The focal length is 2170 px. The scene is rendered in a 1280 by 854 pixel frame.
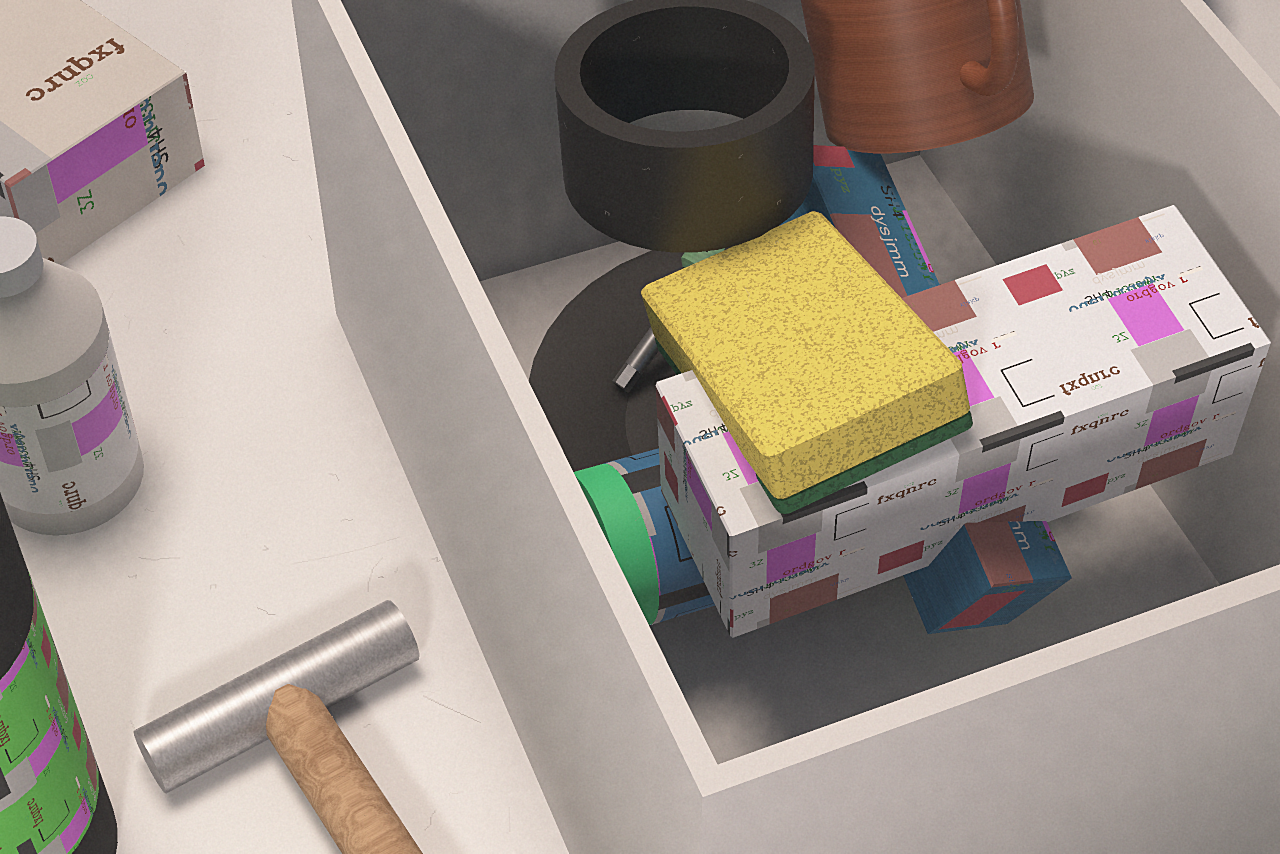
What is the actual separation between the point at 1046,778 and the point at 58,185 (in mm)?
538

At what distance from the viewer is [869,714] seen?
60.1 cm

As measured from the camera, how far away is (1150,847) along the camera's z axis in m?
0.743

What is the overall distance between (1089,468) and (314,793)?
0.309 m

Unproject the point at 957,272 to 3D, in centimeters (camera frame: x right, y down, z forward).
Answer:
(14.7, -7.1, 100.3)

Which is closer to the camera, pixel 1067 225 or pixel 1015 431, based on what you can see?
pixel 1015 431

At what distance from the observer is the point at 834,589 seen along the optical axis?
0.776m

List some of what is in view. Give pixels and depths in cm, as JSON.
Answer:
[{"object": "box", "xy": [1047, 438], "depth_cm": 74.7}]

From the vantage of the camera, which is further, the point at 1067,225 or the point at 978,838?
the point at 1067,225

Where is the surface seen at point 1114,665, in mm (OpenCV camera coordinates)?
(136, 68, 623)

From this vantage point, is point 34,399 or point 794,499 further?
point 34,399

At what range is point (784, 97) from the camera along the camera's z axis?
77.1cm

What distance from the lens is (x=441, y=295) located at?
2.389 feet

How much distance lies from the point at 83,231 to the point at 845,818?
529mm

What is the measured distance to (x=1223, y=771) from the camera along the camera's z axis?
71.7 centimetres

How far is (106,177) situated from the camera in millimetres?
994

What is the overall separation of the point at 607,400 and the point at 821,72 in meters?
0.180

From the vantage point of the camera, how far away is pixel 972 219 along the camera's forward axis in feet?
3.335
